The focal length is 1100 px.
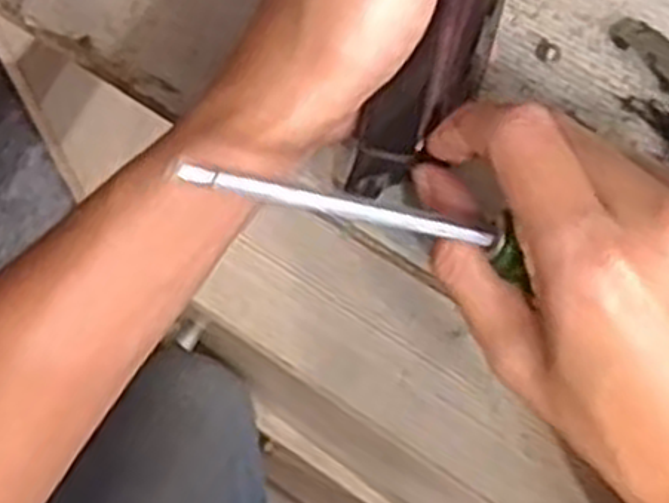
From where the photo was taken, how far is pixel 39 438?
378 millimetres

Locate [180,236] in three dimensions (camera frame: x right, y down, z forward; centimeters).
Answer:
(-5.1, -0.5, 36.6)

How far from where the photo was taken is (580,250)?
0.293 metres

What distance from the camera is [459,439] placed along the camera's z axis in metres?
0.646

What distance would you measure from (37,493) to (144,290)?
8.5cm

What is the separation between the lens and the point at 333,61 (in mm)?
344

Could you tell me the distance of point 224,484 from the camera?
0.765 m

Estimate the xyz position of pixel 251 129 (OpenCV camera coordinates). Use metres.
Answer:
(-0.027, -0.039, 0.350)

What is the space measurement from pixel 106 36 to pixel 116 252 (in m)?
0.108

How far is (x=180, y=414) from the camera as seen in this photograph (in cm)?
77.5

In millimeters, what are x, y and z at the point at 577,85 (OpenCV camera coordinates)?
(92, -63, 411)

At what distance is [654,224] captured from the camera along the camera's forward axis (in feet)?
0.970

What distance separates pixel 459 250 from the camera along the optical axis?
343mm

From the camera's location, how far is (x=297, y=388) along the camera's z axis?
2.946 ft
